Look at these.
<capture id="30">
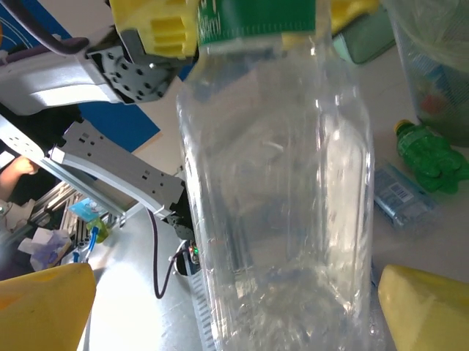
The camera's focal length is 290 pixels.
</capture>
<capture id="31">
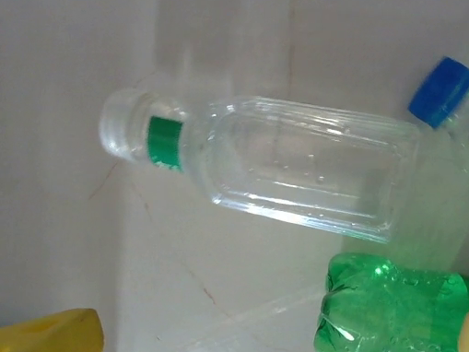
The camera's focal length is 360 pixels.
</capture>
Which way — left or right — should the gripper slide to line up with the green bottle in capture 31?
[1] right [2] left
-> [1] right
